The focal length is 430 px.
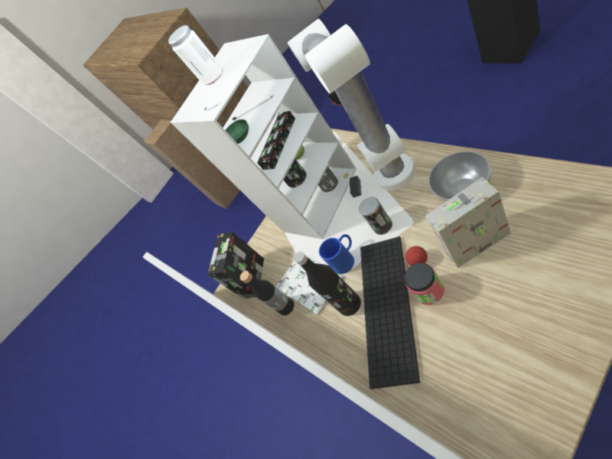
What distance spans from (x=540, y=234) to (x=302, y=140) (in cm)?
71.0

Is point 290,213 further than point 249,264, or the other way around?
point 249,264

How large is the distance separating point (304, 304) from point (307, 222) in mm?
261

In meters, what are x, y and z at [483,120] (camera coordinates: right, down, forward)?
(0.898, -0.550, 2.162)

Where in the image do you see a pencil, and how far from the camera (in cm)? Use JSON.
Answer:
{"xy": [252, 107], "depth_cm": 126.7}

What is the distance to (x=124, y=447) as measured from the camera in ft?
7.243

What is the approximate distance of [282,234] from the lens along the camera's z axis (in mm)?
1575

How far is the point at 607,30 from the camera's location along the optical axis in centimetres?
207.5

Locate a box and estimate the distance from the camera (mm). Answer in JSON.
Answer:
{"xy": [470, 222], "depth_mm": 1047}

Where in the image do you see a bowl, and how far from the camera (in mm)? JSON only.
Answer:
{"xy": [238, 130], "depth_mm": 1237}

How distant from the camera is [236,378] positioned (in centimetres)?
208.6

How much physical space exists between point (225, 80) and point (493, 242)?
834mm

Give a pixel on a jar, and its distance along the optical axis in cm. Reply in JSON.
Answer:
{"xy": [424, 284], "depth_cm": 108.3}

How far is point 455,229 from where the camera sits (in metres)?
1.047

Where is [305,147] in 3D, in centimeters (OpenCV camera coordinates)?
(-0.1, -29.4, 152.9)

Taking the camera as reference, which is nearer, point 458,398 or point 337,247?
point 458,398

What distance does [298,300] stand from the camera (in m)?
1.366

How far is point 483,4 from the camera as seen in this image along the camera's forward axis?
6.771 ft

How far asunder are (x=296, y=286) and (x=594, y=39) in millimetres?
1940

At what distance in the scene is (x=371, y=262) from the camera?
4.252 feet

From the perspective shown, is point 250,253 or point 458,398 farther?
point 250,253
